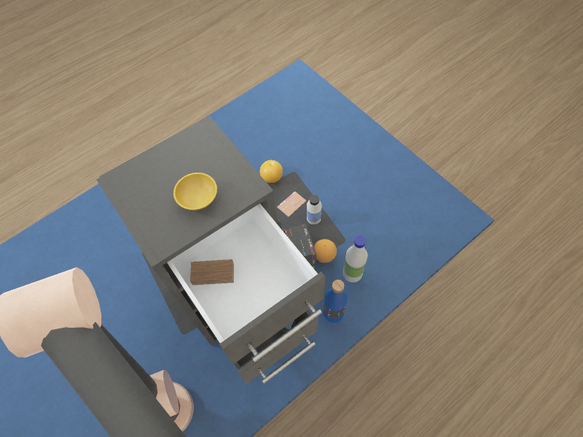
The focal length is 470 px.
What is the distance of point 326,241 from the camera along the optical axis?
4.667 ft

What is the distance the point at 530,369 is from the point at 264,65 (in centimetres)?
204.9

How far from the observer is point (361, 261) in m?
1.298

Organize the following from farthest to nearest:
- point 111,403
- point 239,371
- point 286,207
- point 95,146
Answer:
point 95,146 → point 286,207 → point 239,371 → point 111,403

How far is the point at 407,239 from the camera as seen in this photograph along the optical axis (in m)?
1.487

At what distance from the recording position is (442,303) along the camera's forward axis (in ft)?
6.619

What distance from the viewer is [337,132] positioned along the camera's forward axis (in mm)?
1702

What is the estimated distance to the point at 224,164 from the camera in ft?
3.069

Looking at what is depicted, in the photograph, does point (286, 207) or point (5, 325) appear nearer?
point (5, 325)

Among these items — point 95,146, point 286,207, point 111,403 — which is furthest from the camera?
point 95,146

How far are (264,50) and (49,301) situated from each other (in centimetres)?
238.3

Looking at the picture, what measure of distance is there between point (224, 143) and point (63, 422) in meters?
0.899

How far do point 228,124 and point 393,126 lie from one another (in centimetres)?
108.8

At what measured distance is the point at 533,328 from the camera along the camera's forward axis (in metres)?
1.955

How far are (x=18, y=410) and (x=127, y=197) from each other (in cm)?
80.0

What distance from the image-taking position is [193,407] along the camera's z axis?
4.135 feet

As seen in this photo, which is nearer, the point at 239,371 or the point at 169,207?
the point at 169,207

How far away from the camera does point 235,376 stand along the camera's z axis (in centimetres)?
130.3

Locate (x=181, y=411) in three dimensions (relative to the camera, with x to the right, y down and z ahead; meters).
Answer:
(-0.288, 0.507, 1.230)

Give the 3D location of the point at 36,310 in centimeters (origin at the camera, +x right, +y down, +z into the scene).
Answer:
(-37.7, 13.7, 69.4)

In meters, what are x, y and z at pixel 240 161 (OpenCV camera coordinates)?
(-0.101, -0.115, 0.937)

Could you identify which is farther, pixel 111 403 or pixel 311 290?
pixel 311 290

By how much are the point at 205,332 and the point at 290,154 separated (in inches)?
27.97
